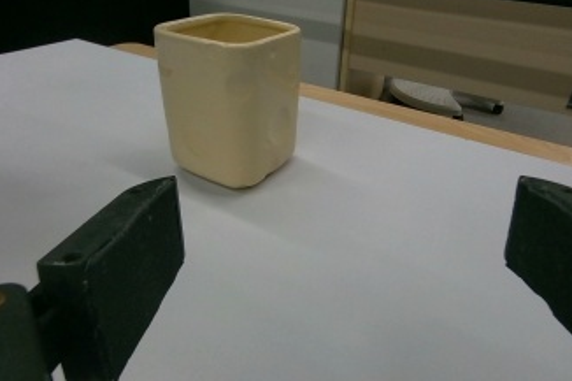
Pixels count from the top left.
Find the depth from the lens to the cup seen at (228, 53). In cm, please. 22.6 cm.
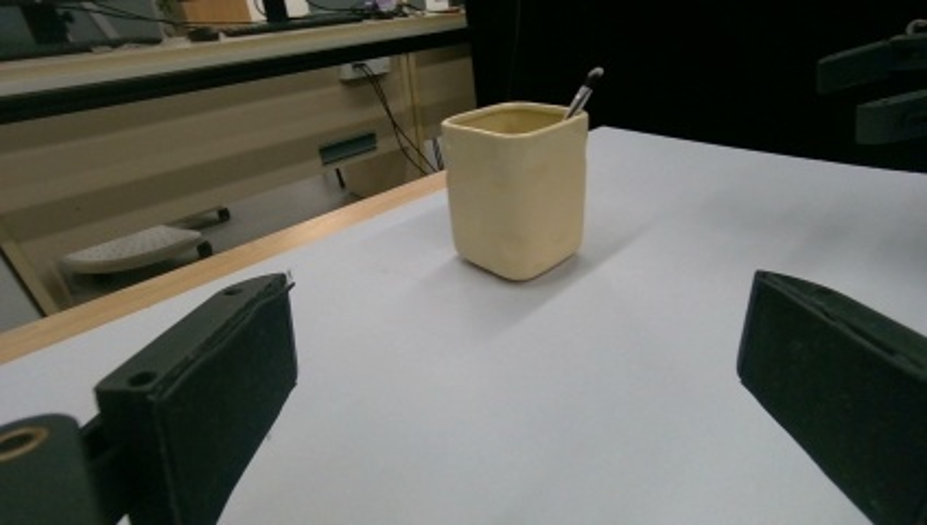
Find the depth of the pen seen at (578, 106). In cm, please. 32.7 cm.
